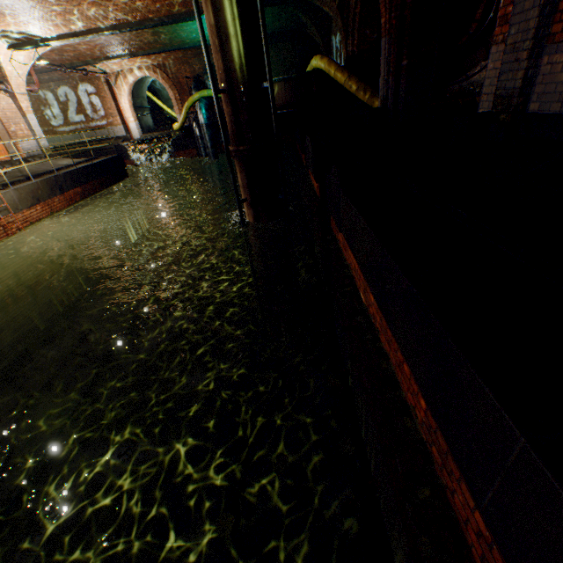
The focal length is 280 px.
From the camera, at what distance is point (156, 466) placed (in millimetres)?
6406

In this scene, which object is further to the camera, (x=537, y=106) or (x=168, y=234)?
(x=168, y=234)

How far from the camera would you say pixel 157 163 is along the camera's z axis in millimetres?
19891

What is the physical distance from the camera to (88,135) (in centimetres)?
2120

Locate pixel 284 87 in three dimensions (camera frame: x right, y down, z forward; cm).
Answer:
(12, -736, 1069)

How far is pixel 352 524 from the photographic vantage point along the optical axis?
4496mm

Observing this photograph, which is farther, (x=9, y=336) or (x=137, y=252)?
(x=137, y=252)

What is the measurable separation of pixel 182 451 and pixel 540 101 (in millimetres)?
8772

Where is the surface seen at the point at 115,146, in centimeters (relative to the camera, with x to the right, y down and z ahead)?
(-1149, -935, 1950)

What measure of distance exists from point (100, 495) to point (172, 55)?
2276cm

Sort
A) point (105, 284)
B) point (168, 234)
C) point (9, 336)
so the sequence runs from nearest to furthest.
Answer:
point (9, 336)
point (105, 284)
point (168, 234)

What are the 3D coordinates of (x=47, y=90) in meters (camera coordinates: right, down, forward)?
(-16.38, -13.37, 19.67)

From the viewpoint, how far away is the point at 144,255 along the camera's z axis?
15258 mm

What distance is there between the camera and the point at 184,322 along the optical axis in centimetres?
1077

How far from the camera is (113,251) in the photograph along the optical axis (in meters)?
14.0

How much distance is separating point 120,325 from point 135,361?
83.3 inches

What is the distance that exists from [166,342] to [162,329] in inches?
33.4

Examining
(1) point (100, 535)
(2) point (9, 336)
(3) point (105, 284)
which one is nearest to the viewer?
(1) point (100, 535)

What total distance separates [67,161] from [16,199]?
569cm

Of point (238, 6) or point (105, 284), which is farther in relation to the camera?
point (105, 284)

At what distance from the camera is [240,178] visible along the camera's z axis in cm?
655

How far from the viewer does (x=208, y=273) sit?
45.7ft

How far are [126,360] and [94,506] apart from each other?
13.7 feet
